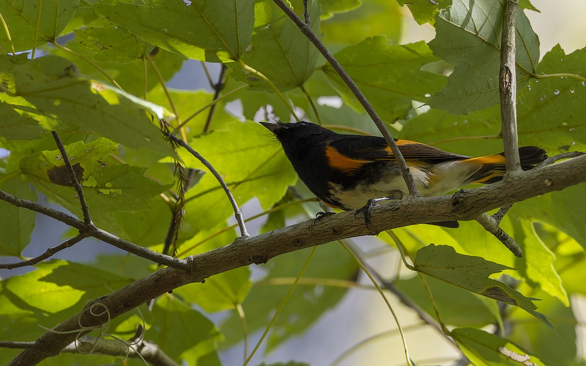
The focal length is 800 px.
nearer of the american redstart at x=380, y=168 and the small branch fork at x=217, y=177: small branch fork
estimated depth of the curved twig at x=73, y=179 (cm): 30
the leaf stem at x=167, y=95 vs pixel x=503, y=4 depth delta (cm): 10
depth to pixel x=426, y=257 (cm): 32
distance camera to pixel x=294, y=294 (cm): 55
